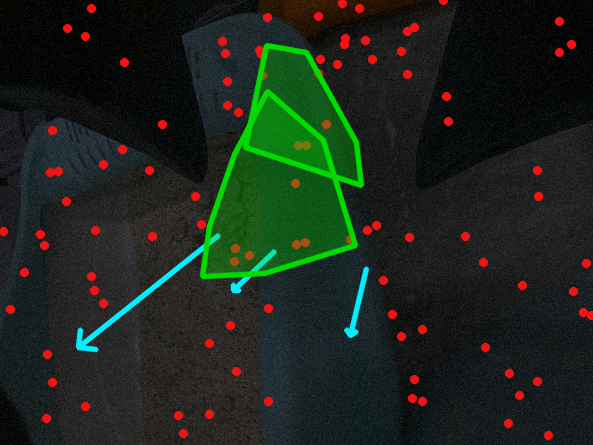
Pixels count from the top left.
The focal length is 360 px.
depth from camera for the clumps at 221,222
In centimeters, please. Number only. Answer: 36.7
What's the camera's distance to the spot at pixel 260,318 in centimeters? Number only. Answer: 18.3
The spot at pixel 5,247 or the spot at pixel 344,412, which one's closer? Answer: spot at pixel 344,412
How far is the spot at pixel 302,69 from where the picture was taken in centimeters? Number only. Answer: 23.8
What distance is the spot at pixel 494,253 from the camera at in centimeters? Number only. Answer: 26.8
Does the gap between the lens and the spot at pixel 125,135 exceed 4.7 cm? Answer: yes
